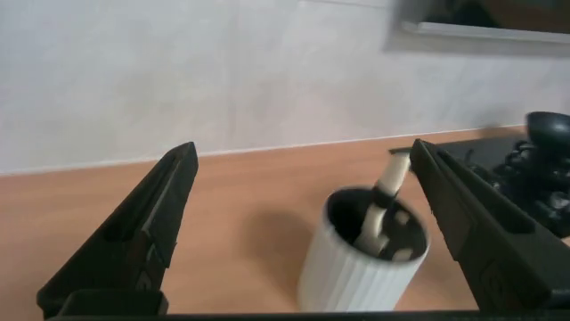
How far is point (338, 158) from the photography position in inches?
36.01

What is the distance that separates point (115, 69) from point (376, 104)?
753 mm

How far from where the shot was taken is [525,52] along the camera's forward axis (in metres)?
1.057

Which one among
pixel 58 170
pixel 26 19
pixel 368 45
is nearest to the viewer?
pixel 26 19

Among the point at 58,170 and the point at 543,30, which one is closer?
the point at 58,170

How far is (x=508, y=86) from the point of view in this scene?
1160mm

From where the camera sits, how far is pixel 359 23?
0.773 meters

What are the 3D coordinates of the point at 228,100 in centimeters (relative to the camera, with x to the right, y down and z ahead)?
(-14.2, -16.0, 75.1)

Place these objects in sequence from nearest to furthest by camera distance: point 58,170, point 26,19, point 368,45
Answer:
point 26,19
point 58,170
point 368,45

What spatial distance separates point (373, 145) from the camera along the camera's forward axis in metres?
1.024

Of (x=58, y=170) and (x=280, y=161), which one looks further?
(x=280, y=161)

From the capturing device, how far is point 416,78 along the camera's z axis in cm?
96.5

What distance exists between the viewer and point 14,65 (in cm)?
54.3

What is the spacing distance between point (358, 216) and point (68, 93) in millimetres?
625

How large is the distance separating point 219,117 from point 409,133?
0.748 meters

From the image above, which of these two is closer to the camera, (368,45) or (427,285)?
(427,285)

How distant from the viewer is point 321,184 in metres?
0.786

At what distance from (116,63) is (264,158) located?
42.4cm

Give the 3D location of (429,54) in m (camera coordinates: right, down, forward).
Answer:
(0.465, -0.342, 0.922)

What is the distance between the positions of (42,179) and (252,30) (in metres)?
0.568

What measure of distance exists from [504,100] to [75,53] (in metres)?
1.484

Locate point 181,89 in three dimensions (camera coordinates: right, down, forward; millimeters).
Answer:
(-242, -172, 689)

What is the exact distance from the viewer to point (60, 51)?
0.557 meters
